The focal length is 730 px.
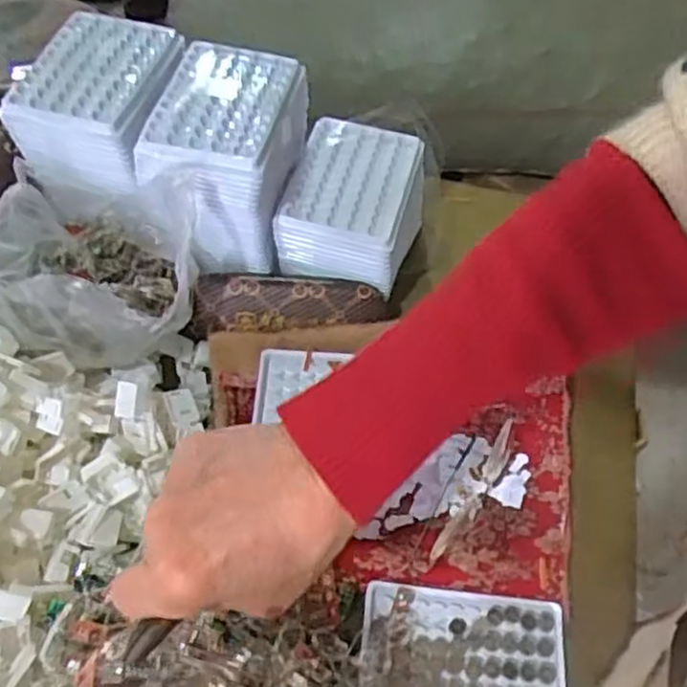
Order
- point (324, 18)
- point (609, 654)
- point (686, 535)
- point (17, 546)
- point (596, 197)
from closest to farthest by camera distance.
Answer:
point (596, 197)
point (17, 546)
point (609, 654)
point (324, 18)
point (686, 535)

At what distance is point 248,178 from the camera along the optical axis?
1.596ft

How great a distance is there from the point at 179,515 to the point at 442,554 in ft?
0.866

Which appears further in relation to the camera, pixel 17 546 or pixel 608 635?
pixel 608 635

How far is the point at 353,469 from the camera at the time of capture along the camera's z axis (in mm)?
286

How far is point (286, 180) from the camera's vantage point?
1.786 feet

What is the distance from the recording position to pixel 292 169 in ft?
1.799

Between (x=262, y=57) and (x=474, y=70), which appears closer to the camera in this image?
(x=262, y=57)

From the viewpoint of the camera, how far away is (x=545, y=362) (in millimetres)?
302

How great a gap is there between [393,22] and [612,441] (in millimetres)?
873

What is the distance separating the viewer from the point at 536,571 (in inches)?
19.69

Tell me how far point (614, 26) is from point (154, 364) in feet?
3.787

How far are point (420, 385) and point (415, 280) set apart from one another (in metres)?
0.351

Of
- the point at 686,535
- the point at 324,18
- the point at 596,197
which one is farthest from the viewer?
the point at 686,535

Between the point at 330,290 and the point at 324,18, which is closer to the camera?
the point at 330,290

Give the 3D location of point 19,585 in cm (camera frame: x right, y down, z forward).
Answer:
(-18.9, 14.1, 42.5)

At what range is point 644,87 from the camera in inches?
52.31

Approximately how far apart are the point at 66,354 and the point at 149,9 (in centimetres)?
127.5

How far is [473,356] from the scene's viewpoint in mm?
292

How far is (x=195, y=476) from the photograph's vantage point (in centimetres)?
30.3

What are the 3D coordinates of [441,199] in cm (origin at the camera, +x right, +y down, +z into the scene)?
(9.2, -13.6, 68.4)

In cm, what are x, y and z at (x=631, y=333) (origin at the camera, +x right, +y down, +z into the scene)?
(12.4, -0.4, 31.3)

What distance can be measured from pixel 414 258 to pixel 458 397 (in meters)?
0.367
